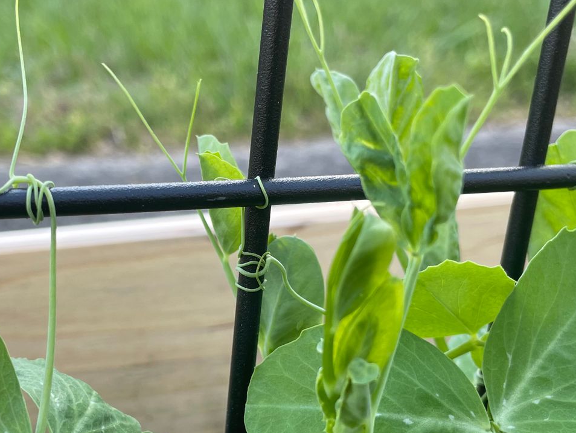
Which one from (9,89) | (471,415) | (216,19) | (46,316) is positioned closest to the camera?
(471,415)

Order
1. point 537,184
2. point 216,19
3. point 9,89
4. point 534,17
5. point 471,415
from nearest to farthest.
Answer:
point 471,415 → point 537,184 → point 9,89 → point 216,19 → point 534,17

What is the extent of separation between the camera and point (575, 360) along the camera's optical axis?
375 mm

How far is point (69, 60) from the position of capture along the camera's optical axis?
2.00 meters

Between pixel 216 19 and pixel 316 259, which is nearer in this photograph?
pixel 316 259

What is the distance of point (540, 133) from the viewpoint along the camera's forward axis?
46 cm

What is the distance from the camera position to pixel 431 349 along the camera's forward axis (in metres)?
0.37

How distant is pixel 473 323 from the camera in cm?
42

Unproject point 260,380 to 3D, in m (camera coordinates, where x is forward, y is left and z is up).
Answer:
(0.36, 0.01, -0.07)

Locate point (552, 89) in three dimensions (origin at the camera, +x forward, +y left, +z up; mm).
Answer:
(452, -129, 62)

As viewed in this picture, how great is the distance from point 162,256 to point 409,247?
32cm

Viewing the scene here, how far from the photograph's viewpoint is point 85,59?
2021mm

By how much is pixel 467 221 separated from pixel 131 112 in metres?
1.19

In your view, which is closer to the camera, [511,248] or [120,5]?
[511,248]

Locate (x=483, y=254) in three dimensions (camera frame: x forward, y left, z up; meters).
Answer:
(0.68, -0.15, -0.03)

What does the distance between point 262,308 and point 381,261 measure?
0.20 metres

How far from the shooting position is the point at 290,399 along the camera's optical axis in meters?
0.35

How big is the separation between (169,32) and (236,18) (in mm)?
258

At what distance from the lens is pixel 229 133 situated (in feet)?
5.51

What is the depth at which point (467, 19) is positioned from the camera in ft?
8.55

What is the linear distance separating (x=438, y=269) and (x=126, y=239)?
9.3 inches

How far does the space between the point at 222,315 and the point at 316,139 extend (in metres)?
1.19

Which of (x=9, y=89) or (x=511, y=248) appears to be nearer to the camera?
(x=511, y=248)
